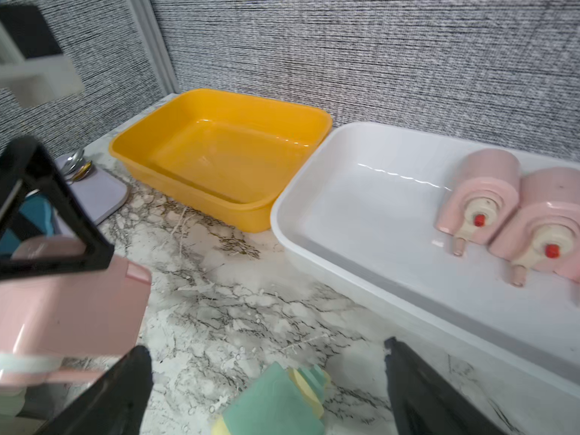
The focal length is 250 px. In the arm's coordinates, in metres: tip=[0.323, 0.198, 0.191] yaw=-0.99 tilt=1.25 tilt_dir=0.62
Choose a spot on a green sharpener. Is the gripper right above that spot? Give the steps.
Green sharpener: at (271, 416)
Where the gripper would land: (288, 415)
Gap right in the picture ~ -0.011 m
Gap up in the picture ~ -0.001 m
Picture right, in the arm's axes = (cos(yaw), sin(yaw)) = (cos(-0.99), sin(-0.99)) = (0.549, -0.836)
Picture up, in the arm's axes = (-sin(yaw), cos(yaw)) = (0.836, 0.549)
Move = gap right * picture right + gap up * picture up = -0.011 * (0.549, -0.836) + (-0.001) * (0.836, 0.549) = (-0.007, 0.009) m
Goal = tip + move = (0.323, 0.198) + (-0.007, 0.009) = (0.316, 0.207) m
Distance to move = sqrt((-0.007)**2 + 0.009**2) = 0.011 m
Lined up (within 0.02 m)? 0.011 < 0.02, so yes
